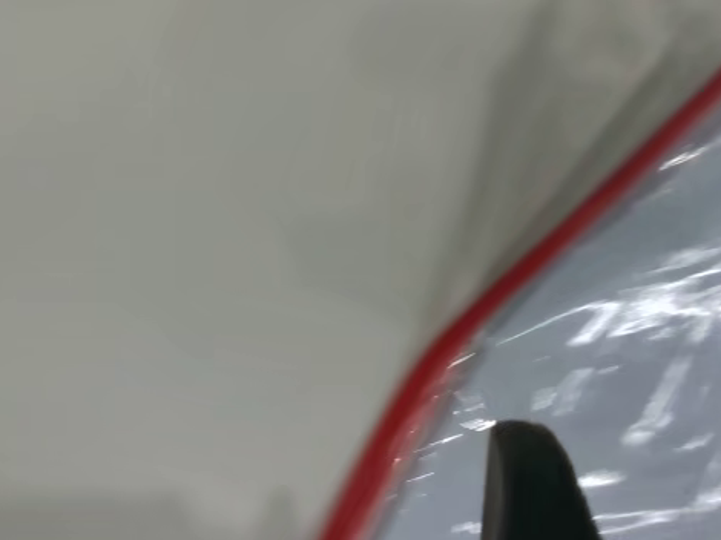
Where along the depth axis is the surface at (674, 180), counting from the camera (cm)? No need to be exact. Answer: about 40 centimeters
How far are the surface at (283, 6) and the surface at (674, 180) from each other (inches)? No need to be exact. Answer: about 7 inches
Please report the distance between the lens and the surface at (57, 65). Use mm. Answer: about 338 millimeters
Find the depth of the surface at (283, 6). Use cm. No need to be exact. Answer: about 37 centimeters
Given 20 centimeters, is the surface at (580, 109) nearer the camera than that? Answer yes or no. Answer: no
